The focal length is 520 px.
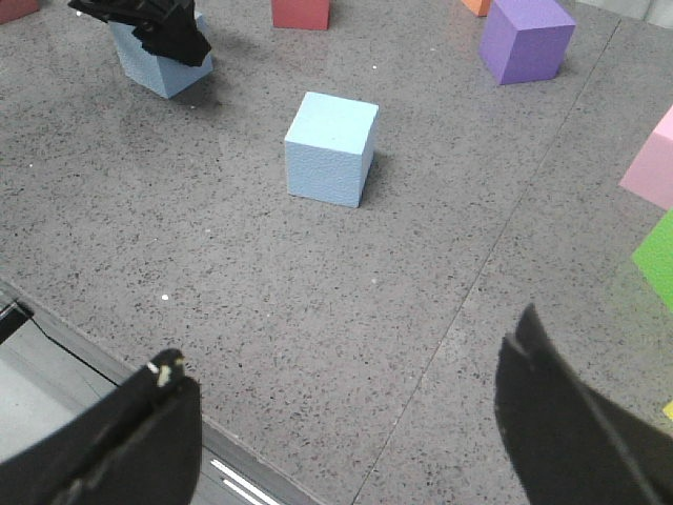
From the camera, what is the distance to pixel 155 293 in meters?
0.365

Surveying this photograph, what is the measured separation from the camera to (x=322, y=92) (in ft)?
1.673

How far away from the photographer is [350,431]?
31.1 cm

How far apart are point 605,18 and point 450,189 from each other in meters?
0.356

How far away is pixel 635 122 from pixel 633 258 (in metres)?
0.173

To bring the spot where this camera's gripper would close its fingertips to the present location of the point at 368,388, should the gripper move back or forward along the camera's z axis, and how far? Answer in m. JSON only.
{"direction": "forward", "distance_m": 0.211}

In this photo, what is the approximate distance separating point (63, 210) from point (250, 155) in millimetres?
154

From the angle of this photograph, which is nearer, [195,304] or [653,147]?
[195,304]

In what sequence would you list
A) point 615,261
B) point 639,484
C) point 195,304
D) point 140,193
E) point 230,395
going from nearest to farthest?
1. point 639,484
2. point 230,395
3. point 195,304
4. point 615,261
5. point 140,193

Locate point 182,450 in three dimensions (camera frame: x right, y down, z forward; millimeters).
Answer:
(-31, 43, 106)

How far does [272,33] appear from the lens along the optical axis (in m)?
0.569

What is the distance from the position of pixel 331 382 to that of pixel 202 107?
29.4 centimetres

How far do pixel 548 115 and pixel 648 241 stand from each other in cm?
17.2

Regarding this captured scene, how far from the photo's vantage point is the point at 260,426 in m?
0.311

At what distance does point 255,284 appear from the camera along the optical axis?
37.2 cm

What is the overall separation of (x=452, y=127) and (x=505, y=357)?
0.405 metres

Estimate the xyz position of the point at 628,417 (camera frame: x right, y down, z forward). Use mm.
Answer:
(46, 28, 81)

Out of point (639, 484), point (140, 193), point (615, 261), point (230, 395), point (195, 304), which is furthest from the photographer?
point (140, 193)

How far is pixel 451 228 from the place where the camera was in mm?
409

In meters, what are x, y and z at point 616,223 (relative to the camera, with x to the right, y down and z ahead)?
(0.227, -0.013, 0.418)

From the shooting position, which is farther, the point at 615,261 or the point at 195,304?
the point at 615,261

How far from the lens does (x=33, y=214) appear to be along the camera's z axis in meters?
0.404

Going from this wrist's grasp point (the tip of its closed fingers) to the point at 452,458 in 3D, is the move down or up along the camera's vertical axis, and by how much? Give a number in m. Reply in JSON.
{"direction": "down", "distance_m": 0.095}

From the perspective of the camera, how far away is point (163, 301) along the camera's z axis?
1.184 ft

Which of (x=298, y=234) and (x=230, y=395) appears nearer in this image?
(x=230, y=395)

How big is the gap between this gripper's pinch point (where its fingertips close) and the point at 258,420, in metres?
0.216

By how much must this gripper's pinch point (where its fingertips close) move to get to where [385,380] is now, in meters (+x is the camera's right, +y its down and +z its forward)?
(0.030, 0.057, 0.214)
